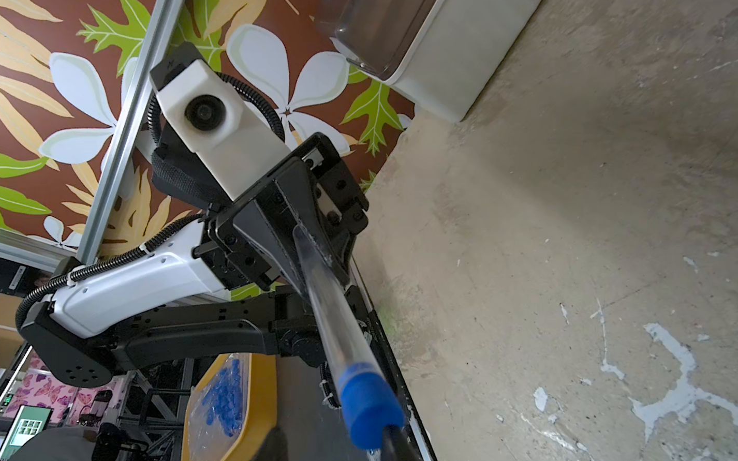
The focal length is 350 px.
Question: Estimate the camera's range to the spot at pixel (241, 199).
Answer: 21.0 cm

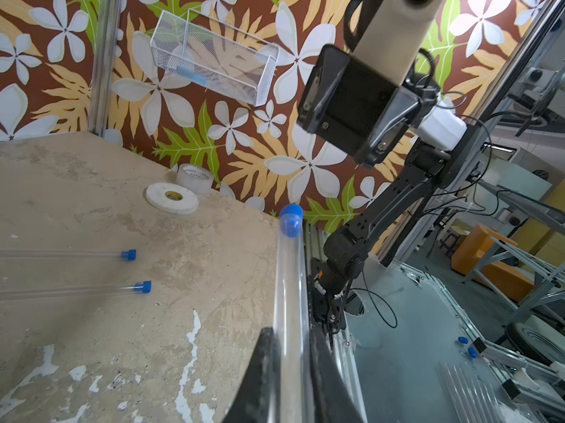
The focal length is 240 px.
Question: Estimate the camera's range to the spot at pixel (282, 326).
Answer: 9.2 cm

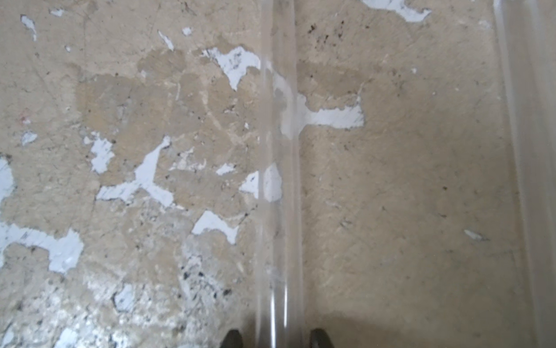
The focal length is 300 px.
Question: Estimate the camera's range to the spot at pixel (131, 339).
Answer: 9.8 cm

